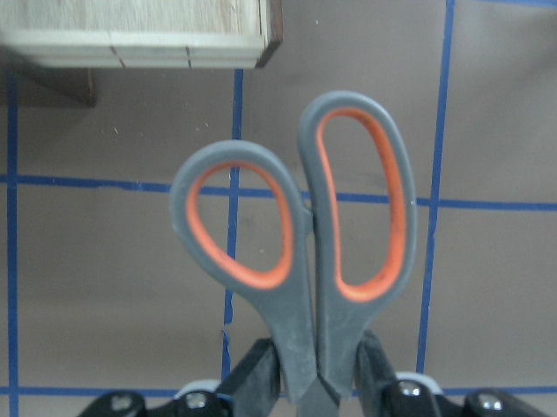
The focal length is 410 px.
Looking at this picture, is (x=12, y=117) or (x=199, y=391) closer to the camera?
(x=199, y=391)

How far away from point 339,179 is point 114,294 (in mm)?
288

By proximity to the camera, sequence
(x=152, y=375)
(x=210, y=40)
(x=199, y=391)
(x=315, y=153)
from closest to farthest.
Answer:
(x=199, y=391), (x=315, y=153), (x=210, y=40), (x=152, y=375)

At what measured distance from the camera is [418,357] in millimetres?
503

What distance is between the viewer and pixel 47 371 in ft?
1.52

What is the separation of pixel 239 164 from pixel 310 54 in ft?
1.19

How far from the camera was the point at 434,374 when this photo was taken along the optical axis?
1.665 feet

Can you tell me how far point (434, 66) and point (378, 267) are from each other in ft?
0.80

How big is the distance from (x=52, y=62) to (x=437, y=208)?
418mm

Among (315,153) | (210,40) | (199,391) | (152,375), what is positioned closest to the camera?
(199,391)

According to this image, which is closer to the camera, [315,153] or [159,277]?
[315,153]

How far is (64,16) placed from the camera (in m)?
0.31

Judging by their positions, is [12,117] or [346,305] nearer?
[346,305]

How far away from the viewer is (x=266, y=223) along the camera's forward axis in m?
0.47

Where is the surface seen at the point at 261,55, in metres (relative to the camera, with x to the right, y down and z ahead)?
(-0.013, -0.118, 0.317)

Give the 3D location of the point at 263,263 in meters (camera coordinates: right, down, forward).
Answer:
(-0.017, 0.064, 0.475)

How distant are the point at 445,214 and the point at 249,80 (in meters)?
0.28

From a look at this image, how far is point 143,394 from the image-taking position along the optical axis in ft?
1.56

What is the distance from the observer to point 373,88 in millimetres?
469

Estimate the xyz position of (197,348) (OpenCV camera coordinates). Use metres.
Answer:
(-0.094, 0.164, 0.476)

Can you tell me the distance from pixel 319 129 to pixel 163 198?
351mm

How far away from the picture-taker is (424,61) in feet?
1.55

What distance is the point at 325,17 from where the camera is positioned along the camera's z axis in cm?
45.7
